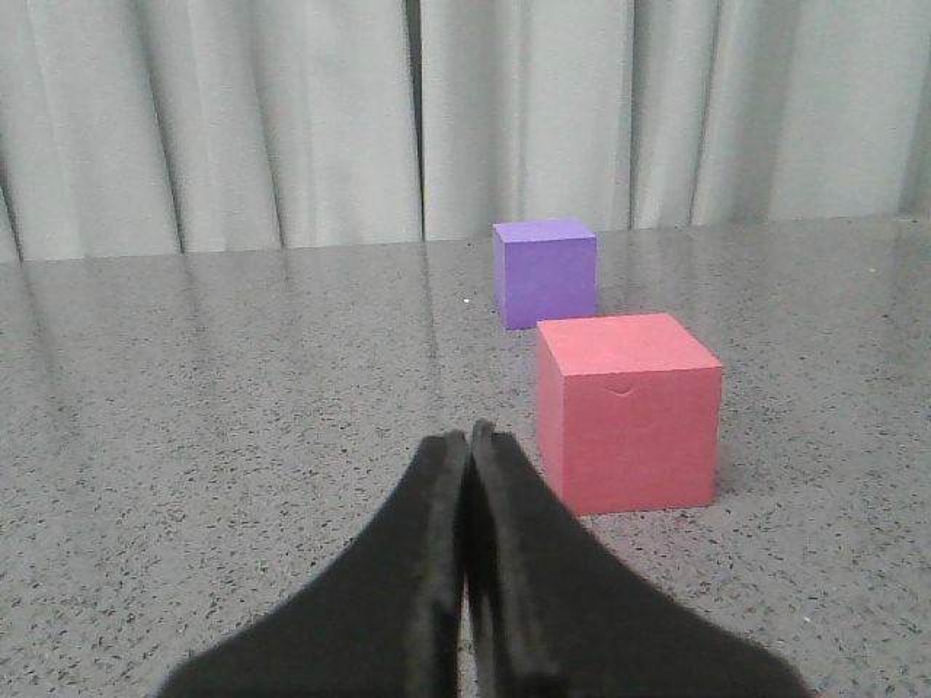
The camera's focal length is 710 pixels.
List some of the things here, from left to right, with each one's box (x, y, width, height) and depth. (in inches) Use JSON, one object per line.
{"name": "white curtain", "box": [0, 0, 931, 259], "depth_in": 25.9}
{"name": "purple block", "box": [493, 218, 103, 111], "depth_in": 18.1}
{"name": "red block", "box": [537, 314, 185, 201], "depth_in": 10.3}

